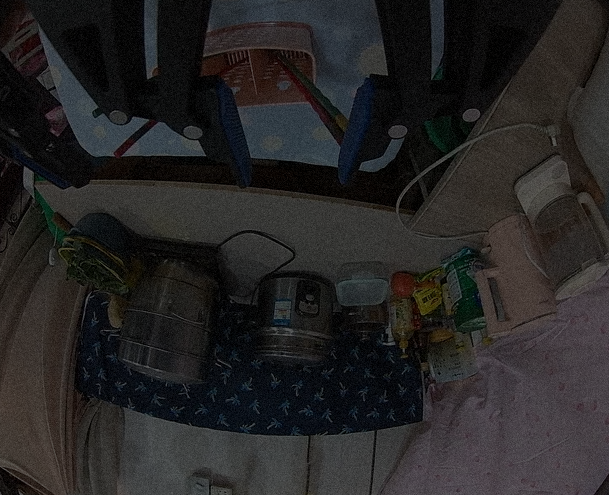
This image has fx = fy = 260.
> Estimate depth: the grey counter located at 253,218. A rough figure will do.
Its depth is about 570 millimeters.
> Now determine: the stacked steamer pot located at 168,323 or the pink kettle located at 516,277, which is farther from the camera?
My answer is the stacked steamer pot.
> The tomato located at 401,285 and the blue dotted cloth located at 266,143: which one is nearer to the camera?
The blue dotted cloth is closer.
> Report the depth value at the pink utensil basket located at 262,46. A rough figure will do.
177 millimeters.
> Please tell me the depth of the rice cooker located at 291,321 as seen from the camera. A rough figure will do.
Its depth is about 688 millimeters.
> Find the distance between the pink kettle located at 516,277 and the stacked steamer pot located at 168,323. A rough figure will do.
About 807 millimeters, straight-line.
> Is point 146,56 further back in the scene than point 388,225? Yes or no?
no
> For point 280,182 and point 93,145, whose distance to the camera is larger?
I think point 280,182.
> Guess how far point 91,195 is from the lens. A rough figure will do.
498 millimeters or so.
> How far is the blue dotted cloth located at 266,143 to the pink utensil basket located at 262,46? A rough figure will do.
Roughly 263 millimeters in a straight line.
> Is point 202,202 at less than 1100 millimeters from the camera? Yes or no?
yes
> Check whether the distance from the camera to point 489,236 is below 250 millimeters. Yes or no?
no
